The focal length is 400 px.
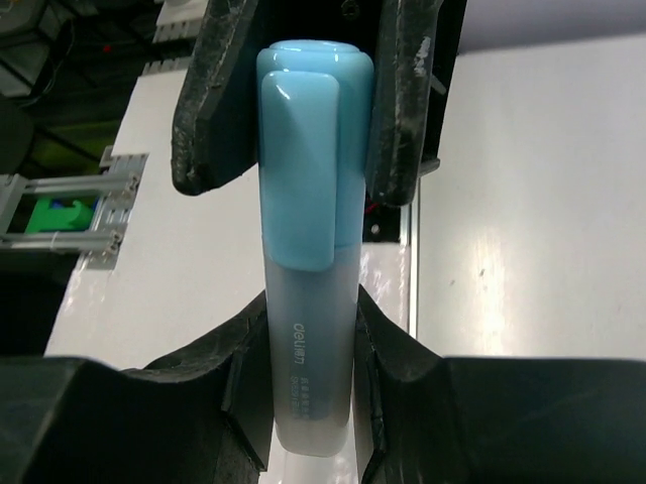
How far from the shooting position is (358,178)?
0.085 meters

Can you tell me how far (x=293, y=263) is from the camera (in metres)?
0.089

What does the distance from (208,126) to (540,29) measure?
0.767 meters

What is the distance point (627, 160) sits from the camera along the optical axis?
1.757 ft

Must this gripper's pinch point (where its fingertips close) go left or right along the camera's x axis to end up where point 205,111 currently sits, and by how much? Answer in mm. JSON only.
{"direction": "left", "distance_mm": 17}

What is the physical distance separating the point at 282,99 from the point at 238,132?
1.2 centimetres

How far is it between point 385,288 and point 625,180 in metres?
0.354

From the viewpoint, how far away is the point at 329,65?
0.075 meters

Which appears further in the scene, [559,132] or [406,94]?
[559,132]

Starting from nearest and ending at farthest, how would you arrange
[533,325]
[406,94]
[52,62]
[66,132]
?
[406,94] < [533,325] < [66,132] < [52,62]

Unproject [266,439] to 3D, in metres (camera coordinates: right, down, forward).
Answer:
(-0.017, 0.052, 0.102)

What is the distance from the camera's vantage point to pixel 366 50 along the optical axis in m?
0.135

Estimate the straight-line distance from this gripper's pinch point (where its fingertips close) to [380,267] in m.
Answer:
0.419

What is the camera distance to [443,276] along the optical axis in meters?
0.539

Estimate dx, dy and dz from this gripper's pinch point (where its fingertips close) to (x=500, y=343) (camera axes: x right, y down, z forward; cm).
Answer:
(21.5, 11.0, 34.0)

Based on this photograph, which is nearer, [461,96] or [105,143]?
[461,96]

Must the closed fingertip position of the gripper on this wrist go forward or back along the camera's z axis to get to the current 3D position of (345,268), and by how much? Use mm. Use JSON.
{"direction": "back", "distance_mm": 56}

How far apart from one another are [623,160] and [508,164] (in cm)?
14.7

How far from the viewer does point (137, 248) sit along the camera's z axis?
693 mm

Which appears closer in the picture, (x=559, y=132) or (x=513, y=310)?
(x=513, y=310)

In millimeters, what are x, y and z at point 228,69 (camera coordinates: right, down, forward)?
(-20, -33, 75)

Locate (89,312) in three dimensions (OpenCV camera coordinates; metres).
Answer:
(-0.413, 0.124, 0.668)

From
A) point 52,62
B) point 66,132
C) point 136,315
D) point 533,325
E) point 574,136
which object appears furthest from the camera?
point 52,62

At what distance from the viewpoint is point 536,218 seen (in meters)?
0.537

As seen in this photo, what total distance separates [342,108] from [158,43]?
1.023m

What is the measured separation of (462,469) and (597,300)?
0.553 meters

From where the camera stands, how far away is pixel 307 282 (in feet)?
0.303
